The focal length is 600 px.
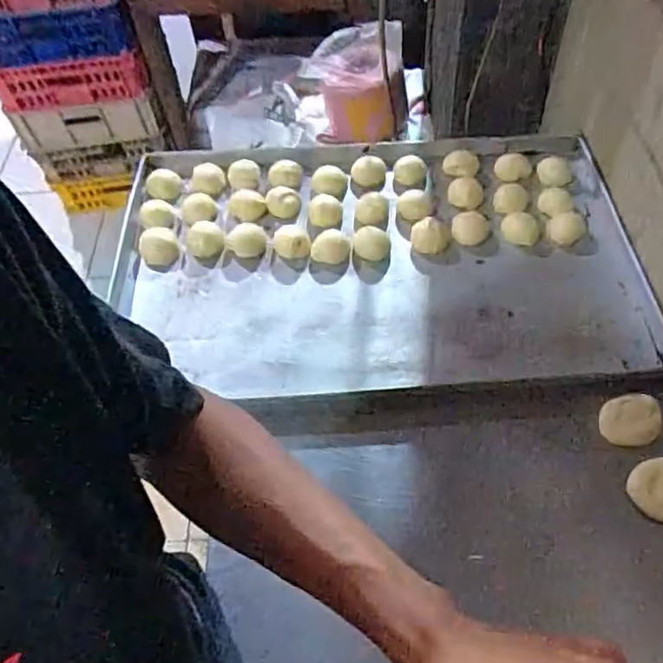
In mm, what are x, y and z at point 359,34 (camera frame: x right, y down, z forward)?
(64, -625, 1264)

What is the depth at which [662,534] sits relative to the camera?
24.59 inches

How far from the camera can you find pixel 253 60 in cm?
214.8

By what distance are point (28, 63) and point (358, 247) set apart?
1.431 meters

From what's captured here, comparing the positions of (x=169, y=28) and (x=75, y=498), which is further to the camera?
(x=169, y=28)

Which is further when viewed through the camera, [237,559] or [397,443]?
[397,443]

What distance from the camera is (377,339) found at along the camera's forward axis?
30.91 inches

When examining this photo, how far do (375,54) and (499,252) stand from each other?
58.3 centimetres

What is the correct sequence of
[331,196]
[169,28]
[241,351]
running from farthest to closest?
[169,28]
[331,196]
[241,351]

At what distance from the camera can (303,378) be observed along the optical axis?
0.750 m

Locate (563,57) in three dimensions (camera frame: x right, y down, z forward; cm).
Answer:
(39.0, -45.7, 97.4)

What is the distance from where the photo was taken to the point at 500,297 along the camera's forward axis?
812 mm

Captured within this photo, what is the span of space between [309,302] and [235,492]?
0.477 m

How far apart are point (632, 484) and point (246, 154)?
29.75 inches

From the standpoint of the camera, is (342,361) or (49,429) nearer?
(49,429)

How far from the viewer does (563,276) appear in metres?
0.827

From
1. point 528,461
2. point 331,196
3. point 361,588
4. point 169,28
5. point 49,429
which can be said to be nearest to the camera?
point 49,429

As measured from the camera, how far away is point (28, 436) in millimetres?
268

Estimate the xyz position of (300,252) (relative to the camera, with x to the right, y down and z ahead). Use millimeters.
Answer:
(-40, -112, 860)

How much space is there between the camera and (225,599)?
61.1 centimetres

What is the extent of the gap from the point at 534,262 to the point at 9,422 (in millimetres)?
739

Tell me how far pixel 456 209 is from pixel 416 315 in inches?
7.73

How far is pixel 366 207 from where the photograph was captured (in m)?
0.909
